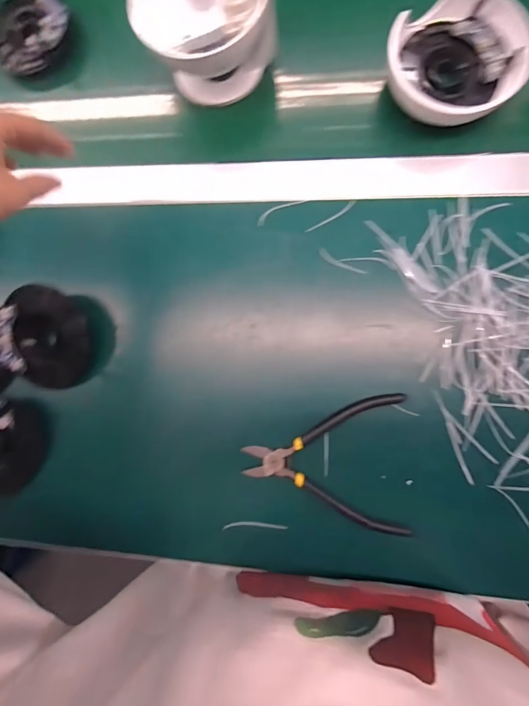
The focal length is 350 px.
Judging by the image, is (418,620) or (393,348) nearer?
(418,620)

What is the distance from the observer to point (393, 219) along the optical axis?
0.322 metres

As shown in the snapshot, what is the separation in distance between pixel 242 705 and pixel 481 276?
0.341 meters

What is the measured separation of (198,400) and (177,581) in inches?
6.00

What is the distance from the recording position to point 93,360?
1.145ft

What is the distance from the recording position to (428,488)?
30.9cm

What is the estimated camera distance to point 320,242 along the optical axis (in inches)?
13.04

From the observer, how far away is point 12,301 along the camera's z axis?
0.332 metres

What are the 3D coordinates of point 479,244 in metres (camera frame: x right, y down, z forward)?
(0.195, -0.099, 0.314)

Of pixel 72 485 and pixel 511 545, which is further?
pixel 72 485

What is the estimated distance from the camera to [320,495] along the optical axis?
0.310 meters

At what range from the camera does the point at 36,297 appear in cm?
32.6

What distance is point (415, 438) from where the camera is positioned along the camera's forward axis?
1.031ft

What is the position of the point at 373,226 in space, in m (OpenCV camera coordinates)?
(0.103, -0.120, 0.325)

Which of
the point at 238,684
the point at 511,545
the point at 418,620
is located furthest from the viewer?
the point at 511,545

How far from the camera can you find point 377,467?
318mm

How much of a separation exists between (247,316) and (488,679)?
28.2 cm

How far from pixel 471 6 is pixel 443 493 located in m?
0.432

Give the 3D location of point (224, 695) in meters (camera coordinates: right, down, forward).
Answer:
(-0.020, 0.165, 0.177)

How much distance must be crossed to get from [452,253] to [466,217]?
36 millimetres

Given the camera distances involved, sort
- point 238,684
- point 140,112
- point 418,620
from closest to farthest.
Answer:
point 238,684, point 418,620, point 140,112

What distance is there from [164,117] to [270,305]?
0.240 m

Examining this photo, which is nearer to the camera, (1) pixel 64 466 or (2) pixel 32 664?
(2) pixel 32 664
